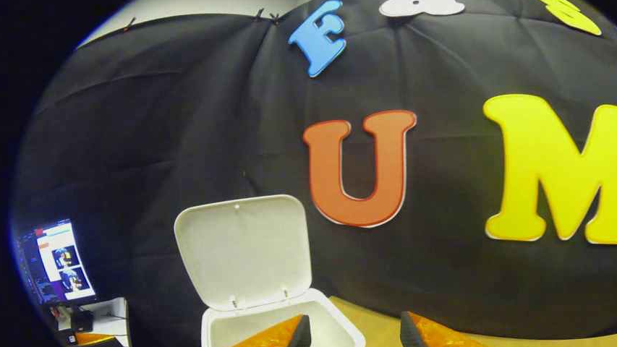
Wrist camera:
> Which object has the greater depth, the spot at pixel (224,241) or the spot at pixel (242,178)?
The spot at pixel (242,178)
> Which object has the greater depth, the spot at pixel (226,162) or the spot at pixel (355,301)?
The spot at pixel (226,162)
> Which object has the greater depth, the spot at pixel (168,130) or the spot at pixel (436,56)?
The spot at pixel (168,130)
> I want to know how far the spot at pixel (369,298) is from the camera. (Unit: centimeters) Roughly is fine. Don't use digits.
Fifty-four centimetres
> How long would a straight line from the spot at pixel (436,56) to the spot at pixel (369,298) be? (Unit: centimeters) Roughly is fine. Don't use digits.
Seventy-three centimetres
